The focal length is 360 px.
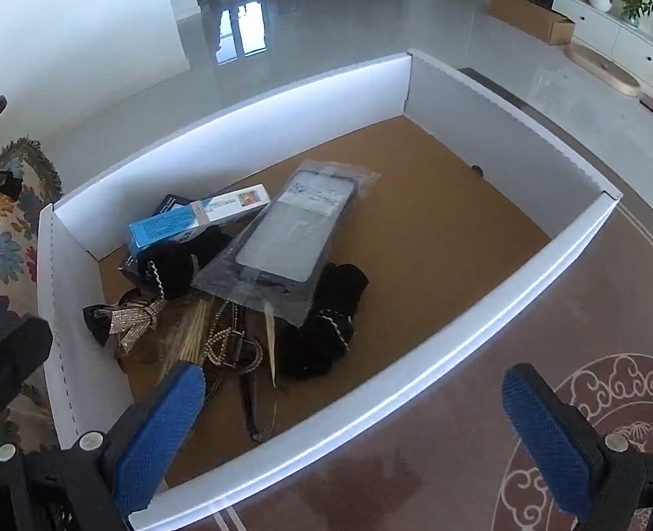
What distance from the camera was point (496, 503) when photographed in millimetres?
207

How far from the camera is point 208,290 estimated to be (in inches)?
11.22

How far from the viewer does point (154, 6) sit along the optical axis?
65.01 inches

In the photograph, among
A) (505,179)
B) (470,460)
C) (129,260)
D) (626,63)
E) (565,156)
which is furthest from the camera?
(626,63)

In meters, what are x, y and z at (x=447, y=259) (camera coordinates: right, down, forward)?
(0.117, -0.005, 0.330)

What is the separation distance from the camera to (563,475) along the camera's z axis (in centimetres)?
5.9

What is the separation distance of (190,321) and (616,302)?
17.04 inches

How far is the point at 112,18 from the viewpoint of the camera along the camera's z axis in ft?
5.027

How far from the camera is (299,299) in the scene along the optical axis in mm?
287

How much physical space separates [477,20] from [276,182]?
297.1 centimetres

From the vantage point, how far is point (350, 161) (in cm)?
41.5

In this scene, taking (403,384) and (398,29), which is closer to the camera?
(403,384)

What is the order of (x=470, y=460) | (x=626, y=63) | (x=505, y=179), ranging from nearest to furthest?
1. (x=470, y=460)
2. (x=505, y=179)
3. (x=626, y=63)

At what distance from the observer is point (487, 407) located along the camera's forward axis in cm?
25.3

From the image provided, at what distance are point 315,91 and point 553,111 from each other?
1.778 metres

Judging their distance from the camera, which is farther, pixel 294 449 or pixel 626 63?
pixel 626 63

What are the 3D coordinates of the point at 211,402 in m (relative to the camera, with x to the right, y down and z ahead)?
(-0.098, 0.115, 0.273)

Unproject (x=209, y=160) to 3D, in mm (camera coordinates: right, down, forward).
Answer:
(-131, -116, 369)

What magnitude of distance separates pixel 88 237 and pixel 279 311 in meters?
0.255

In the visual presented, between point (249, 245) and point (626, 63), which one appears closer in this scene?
point (249, 245)

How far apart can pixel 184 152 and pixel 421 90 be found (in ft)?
1.004

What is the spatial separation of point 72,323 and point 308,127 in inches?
13.19

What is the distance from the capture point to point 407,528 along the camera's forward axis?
0.678 ft
